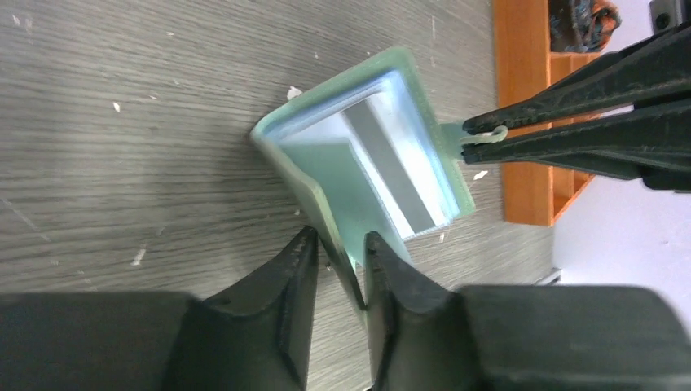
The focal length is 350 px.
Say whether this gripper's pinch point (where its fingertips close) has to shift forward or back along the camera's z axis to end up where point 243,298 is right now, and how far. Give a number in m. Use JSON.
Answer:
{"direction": "back", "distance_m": 0.071}

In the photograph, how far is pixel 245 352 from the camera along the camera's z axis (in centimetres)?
5.2

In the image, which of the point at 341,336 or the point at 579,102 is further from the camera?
the point at 341,336

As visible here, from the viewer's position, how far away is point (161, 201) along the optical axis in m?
0.142

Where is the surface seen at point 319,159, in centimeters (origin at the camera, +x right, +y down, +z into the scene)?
(-1.1, -1.7, 15.4)

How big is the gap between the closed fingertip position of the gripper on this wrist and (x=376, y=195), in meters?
0.026

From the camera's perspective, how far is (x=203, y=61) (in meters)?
0.150

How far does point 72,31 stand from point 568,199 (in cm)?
46.9

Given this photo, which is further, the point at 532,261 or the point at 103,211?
the point at 532,261

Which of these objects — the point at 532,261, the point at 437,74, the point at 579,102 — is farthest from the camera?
the point at 532,261

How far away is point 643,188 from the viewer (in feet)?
1.646

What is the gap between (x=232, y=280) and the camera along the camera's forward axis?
0.166 m

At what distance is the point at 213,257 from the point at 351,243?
63 millimetres

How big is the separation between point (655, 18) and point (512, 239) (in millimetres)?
322

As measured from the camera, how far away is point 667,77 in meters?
0.103

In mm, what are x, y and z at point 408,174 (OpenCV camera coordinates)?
(28, -10, 158)

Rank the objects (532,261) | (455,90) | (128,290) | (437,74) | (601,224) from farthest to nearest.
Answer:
(601,224), (532,261), (455,90), (437,74), (128,290)

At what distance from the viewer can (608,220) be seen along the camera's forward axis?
53.6cm

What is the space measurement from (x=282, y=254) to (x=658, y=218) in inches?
23.65

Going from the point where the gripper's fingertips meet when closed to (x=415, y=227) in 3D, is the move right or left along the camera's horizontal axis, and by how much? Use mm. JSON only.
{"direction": "right", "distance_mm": 35}

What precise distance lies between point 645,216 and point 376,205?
54.8cm

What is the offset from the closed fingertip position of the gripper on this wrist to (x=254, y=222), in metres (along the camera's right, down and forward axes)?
(-0.042, -0.006, 0.023)

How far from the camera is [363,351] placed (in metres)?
0.238

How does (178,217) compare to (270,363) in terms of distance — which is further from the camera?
(178,217)

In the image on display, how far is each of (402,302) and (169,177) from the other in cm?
11.3

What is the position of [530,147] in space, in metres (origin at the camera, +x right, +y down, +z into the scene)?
(0.068, -0.018, 0.129)

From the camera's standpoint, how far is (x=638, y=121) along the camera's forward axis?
0.356ft
